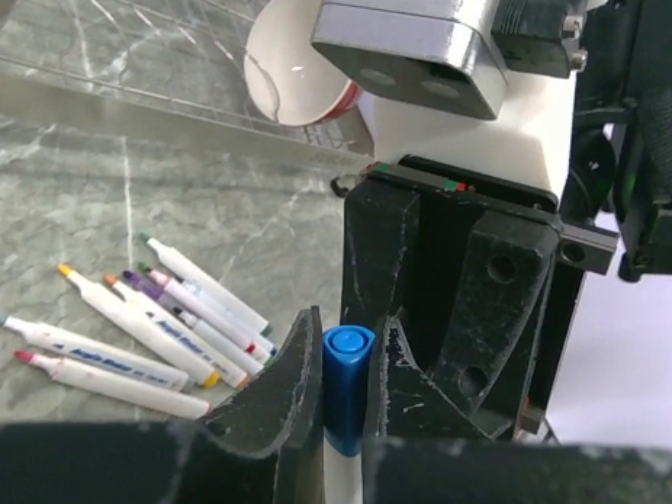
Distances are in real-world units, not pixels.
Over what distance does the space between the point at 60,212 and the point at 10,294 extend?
62 millimetres

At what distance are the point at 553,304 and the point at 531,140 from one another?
5.7cm

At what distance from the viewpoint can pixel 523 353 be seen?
16.2 cm

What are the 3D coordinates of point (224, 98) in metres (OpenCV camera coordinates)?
(-0.101, -0.140, 0.527)

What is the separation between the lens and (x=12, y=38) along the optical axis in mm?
381

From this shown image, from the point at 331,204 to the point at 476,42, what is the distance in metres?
0.459

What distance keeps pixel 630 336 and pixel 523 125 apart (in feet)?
1.930

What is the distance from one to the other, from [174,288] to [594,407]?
0.547 metres

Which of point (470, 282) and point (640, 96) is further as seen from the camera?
point (640, 96)

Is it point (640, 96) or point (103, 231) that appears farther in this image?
point (103, 231)

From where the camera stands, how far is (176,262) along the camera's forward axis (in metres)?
0.381

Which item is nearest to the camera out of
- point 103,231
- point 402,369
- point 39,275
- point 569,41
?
point 402,369

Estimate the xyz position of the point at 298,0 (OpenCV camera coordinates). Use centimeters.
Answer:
(-3.1, -21.3, 48.6)

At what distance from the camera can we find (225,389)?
368 millimetres

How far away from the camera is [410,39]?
0.403ft

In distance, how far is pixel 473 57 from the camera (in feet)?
0.396

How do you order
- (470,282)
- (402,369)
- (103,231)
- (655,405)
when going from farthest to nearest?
(655,405) → (103,231) → (470,282) → (402,369)

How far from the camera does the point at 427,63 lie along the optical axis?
0.123 meters

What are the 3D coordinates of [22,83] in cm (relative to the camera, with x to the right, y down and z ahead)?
(-14.5, -7.8, 27.5)

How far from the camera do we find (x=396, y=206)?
0.156 m

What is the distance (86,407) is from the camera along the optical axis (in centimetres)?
30.1

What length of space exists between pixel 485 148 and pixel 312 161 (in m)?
0.344

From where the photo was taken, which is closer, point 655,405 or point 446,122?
point 446,122
